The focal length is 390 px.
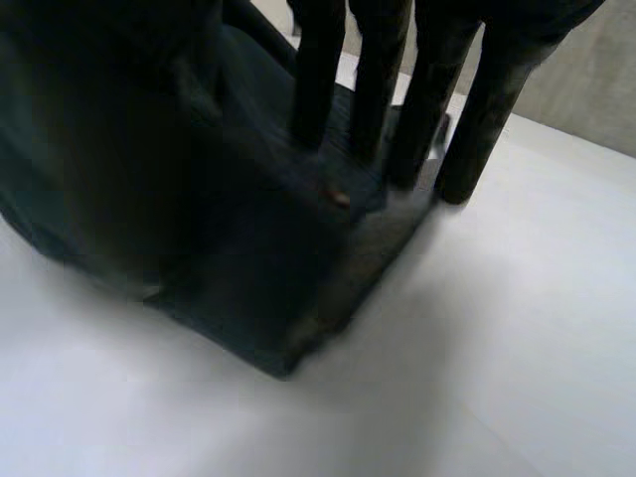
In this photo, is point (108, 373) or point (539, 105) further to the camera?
point (539, 105)

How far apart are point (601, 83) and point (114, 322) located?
0.638 metres

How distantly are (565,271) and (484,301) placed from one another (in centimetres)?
7.7

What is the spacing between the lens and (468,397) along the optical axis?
15.2 centimetres

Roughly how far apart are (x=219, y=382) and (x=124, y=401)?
1.22 inches

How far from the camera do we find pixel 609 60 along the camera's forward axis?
508mm

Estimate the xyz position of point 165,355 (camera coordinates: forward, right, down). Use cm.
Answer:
(14.5, -5.5, 4.5)

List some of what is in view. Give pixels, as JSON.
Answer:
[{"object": "cloth", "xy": [249, 258]}]

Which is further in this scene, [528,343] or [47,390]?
[528,343]

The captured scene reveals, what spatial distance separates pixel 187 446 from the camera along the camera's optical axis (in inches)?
4.71

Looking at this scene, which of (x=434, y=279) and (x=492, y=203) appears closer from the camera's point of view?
(x=434, y=279)

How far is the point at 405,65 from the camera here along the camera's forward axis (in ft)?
2.327

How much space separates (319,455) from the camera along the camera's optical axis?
124 millimetres

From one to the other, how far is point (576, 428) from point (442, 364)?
0.054 meters

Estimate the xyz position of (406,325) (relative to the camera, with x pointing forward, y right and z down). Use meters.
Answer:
(0.178, 0.042, 0.041)

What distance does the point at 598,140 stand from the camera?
21.28 inches

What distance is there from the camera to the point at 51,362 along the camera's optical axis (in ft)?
0.452

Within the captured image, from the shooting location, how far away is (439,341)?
17.4 cm
